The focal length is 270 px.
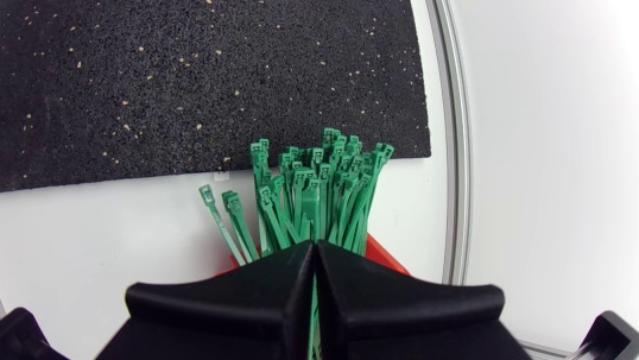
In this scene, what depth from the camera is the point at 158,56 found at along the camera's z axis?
185mm

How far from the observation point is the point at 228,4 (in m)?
0.215

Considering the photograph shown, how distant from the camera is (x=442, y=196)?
1.494 ft

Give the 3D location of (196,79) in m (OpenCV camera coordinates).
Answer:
(-0.107, -0.088, 0.207)

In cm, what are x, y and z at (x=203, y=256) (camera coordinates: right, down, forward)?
(-10.8, 7.2, 22.9)

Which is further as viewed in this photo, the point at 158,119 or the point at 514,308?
the point at 514,308

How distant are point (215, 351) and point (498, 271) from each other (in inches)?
21.70

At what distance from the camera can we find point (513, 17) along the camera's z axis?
330 mm

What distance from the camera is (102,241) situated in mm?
174

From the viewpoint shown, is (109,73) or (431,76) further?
(431,76)

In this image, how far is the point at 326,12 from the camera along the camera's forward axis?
11.02 inches

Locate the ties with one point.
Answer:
(318, 188)

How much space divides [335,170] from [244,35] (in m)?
0.162

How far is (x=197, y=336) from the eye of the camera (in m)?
0.036

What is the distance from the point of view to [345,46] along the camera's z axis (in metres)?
0.297

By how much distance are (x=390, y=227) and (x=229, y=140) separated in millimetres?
251

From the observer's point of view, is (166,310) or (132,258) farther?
(132,258)

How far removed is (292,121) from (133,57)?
16.6cm
